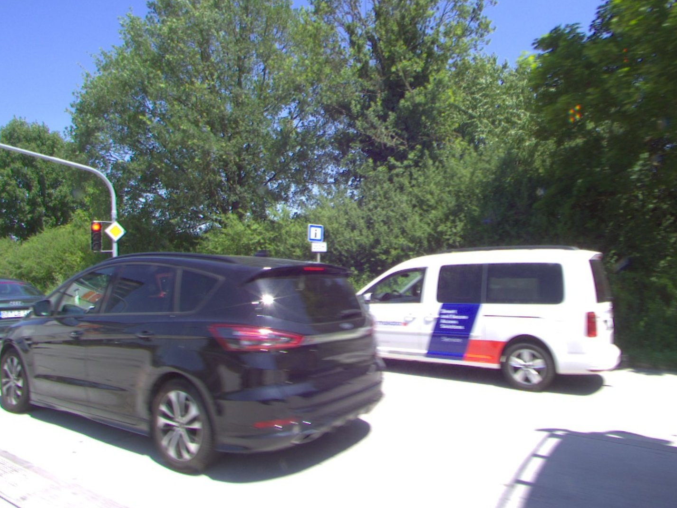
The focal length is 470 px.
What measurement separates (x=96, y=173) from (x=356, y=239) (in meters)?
12.4

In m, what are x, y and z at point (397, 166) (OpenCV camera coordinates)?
(2.09, -2.93, 16.16)

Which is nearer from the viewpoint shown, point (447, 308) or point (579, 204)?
point (447, 308)

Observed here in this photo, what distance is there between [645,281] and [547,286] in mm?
5579

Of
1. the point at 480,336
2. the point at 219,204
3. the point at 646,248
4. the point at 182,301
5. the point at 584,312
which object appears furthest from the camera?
the point at 219,204

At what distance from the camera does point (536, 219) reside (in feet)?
42.0

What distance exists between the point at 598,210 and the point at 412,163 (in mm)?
6390

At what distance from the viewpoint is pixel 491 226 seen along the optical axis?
43.7 ft

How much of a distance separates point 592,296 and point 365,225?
33.9 ft

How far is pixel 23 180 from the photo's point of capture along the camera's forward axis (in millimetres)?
39249

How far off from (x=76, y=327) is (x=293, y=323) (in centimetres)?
228

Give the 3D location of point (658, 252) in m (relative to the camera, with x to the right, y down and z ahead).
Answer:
(7.78, -0.04, 10.91)

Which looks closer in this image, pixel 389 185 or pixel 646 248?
pixel 646 248

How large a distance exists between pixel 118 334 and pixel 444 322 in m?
4.21

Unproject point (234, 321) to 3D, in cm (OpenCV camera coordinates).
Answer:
(-75, 47, 341)

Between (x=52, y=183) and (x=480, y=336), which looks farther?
(x=52, y=183)

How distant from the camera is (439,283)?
666cm

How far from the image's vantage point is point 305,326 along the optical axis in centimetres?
343

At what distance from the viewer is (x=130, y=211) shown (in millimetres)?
23952

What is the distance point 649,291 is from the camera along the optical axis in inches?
428

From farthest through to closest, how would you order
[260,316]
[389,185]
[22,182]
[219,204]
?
[22,182] → [219,204] → [389,185] → [260,316]

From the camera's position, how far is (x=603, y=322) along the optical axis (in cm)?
563

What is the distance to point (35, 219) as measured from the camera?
130 feet
